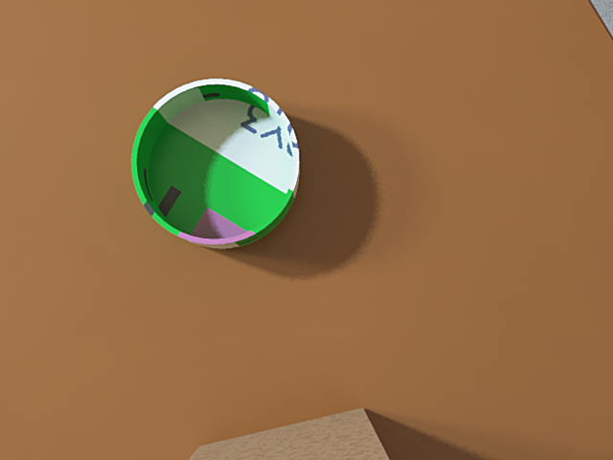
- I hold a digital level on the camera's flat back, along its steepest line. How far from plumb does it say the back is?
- 84 deg
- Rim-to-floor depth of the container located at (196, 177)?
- 18 mm
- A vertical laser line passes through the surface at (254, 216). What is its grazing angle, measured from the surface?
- 90 deg
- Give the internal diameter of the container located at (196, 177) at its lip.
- 53 mm
